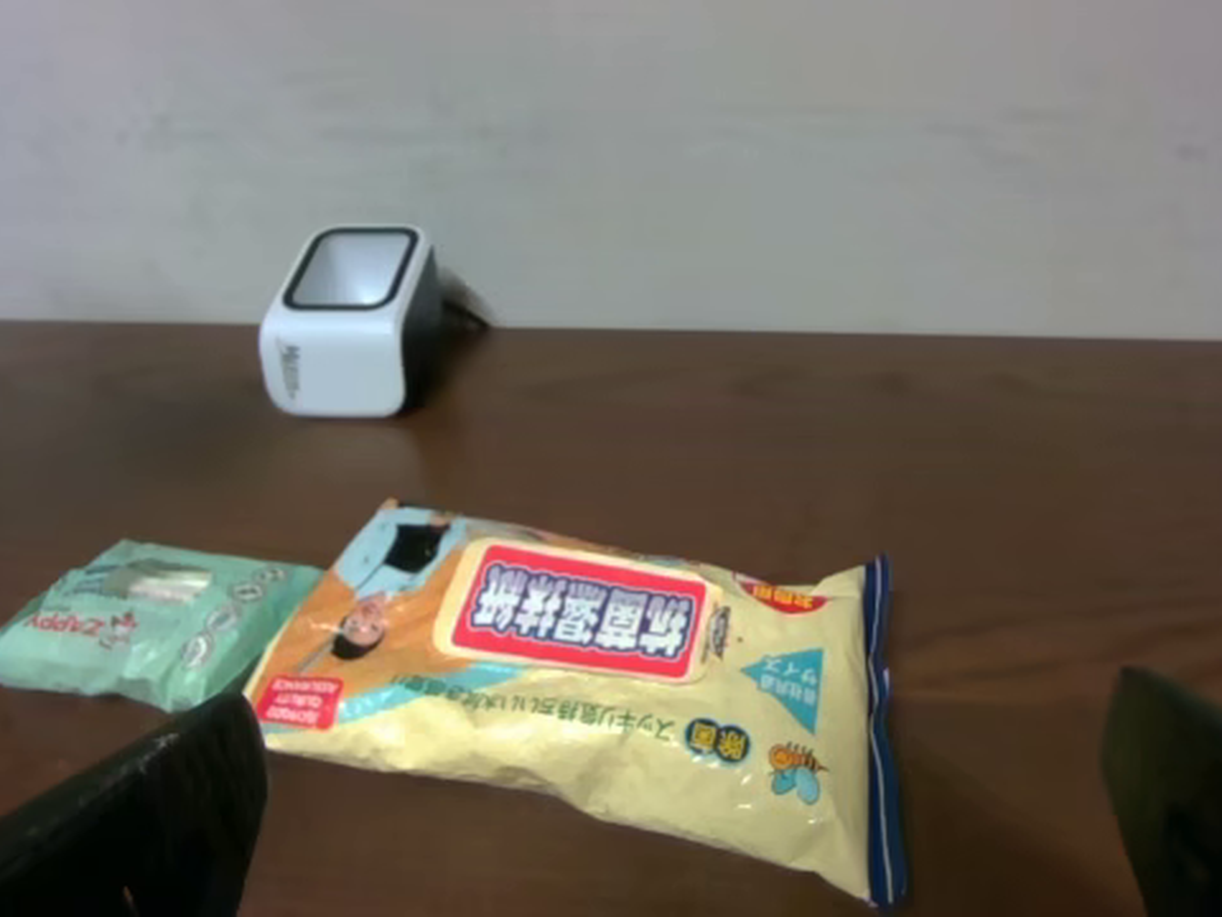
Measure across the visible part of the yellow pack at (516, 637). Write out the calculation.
Actual size: about 20.0 cm
Endpoints: (315, 586), (885, 732)
Apparent size = sqrt((885 - 315)^2 + (732 - 586)^2) = 588 px
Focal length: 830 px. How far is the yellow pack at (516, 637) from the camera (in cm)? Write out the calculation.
Distance = focal length * actual size / apparent size = 830 * 20.0 / 588 = 28.2 cm
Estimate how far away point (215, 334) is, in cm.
61.4
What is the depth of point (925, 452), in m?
0.451
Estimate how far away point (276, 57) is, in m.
0.529
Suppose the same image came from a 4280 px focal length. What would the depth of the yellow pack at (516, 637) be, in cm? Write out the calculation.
Distance = focal length * actual size / apparent size = 4280 * 20.0 / 588 = 145.6 cm
